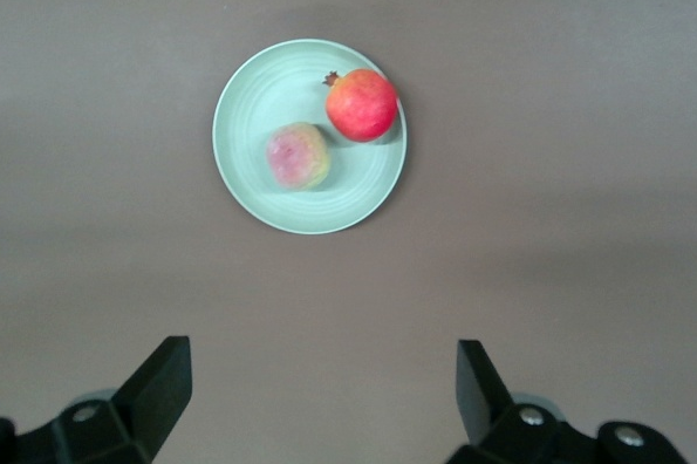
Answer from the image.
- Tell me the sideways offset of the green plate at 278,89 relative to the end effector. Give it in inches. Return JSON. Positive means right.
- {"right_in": -3.2}
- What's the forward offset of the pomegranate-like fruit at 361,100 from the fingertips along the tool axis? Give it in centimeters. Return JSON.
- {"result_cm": 31.8}
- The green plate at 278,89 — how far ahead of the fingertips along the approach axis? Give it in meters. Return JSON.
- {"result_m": 0.396}
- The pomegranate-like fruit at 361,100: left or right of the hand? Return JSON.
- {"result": "right"}
